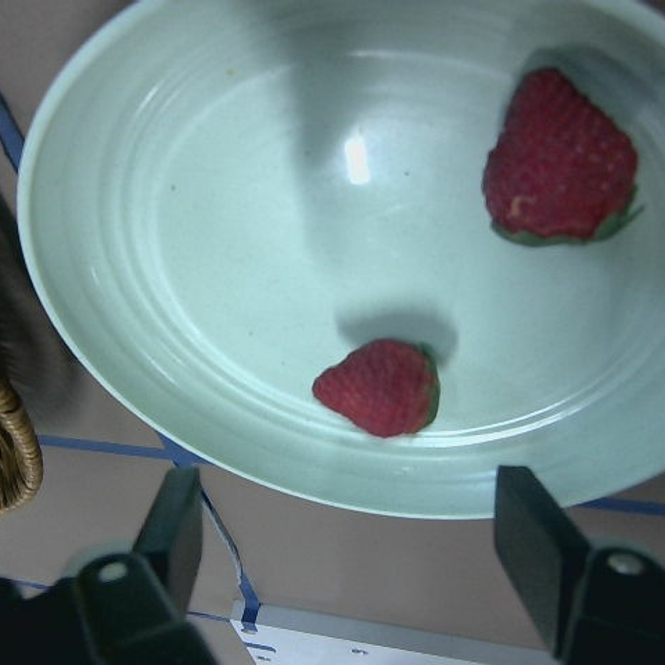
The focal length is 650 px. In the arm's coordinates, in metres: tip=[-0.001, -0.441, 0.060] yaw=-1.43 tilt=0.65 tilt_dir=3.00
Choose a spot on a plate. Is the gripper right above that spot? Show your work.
Plate: at (250, 200)
Where the gripper would land: (381, 323)
Error right in the picture: about -0.037 m
Error up in the picture: about 0.042 m
Picture right, in the arm's axes = (cos(yaw), sin(yaw)) = (cos(-1.43), sin(-1.43)) = (0.140, -0.990)
Picture up, in the arm's axes = (-sin(yaw), cos(yaw)) = (0.990, 0.140)
Move = error right * picture right + error up * picture up = -0.037 * (0.140, -0.990) + 0.042 * (0.990, 0.140) = (0.036, 0.043) m
Target = tip + move = (-0.001, -0.441) + (0.036, 0.043) = (0.035, -0.398) m
Length of the move = sqrt(0.036^2 + 0.043^2) = 0.056 m
Lined up (within 0.02 m)? 0.056 >= 0.02, so no
